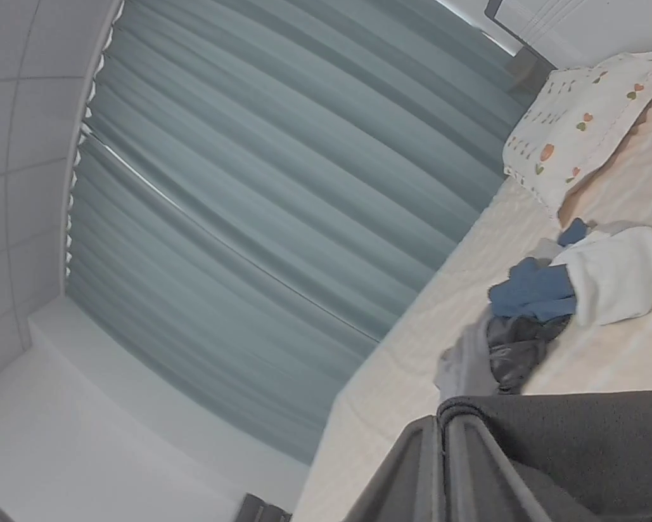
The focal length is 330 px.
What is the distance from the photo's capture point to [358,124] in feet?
5.06

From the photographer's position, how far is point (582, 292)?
299mm

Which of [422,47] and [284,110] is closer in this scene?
[422,47]

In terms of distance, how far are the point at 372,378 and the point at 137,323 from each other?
2.22m

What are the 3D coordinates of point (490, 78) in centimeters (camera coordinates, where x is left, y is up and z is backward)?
(-71.3, 86.0, -125.3)

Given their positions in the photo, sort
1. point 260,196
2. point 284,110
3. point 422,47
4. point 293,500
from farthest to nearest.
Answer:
point 293,500 > point 260,196 > point 284,110 > point 422,47

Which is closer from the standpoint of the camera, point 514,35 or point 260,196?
point 514,35

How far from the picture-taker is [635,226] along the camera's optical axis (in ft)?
0.97

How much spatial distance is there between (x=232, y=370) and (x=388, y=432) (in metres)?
1.93

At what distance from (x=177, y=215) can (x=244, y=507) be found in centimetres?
218.4

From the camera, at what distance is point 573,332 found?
383 mm

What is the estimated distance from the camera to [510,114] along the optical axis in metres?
1.28

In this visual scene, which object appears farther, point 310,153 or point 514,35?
point 310,153

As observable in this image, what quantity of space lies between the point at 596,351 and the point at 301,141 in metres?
1.61

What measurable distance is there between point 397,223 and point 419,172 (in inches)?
11.44

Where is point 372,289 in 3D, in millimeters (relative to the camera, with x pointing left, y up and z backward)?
(-257, -163, -1861)

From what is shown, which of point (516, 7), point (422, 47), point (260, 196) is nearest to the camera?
point (516, 7)

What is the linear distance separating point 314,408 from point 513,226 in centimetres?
210.8

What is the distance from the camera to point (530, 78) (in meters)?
1.02

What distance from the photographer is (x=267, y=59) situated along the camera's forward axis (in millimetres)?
1566

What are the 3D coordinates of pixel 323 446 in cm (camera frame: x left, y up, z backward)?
(5.2, -85.6, -145.8)

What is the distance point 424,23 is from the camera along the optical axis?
1260mm

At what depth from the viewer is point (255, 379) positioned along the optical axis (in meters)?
2.48
